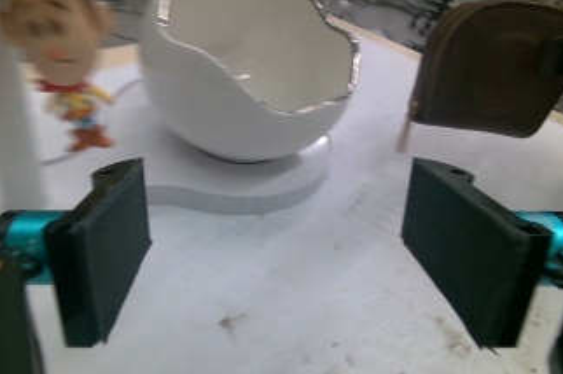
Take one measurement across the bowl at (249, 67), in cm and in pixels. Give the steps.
True size ≈ 13.2 cm
Edge pixels: (142, 66), (357, 66)
Apparent size = 357 - 142 = 215 px
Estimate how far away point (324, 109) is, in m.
0.211
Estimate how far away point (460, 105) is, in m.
0.257
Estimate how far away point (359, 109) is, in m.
0.392
